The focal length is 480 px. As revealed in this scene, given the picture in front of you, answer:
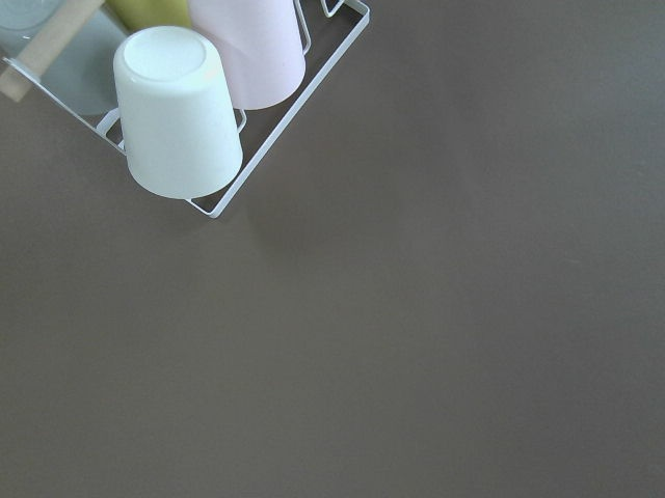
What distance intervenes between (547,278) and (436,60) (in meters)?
0.21

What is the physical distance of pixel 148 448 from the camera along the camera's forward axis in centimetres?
39.3

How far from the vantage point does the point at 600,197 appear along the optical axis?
401mm

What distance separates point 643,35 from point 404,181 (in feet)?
0.81

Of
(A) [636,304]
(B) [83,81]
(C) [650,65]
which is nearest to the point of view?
(B) [83,81]

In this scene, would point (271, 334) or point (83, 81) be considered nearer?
point (83, 81)

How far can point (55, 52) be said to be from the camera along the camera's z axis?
0.26 m

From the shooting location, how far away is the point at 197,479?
0.39 meters

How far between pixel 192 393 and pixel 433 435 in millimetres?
197

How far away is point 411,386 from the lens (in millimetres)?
388

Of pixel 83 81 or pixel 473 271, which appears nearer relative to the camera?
pixel 83 81

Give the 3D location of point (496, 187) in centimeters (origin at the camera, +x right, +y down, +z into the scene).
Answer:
(13.8, -5.5, 40.8)

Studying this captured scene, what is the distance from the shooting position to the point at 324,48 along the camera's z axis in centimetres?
43.6

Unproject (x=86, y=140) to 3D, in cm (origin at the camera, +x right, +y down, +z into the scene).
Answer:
(-22.3, -10.1, 43.7)

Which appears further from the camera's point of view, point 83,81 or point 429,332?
point 429,332

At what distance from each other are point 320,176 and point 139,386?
9.15 inches

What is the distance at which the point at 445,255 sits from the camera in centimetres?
40.2

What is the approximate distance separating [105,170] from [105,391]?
0.630 ft

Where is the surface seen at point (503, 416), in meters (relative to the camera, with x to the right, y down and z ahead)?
(0.134, 0.130, 0.380)

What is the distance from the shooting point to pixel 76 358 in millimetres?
408

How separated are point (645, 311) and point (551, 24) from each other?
0.26 metres

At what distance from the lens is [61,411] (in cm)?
40.2

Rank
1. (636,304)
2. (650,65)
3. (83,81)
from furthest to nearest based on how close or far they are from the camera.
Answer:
(650,65), (636,304), (83,81)
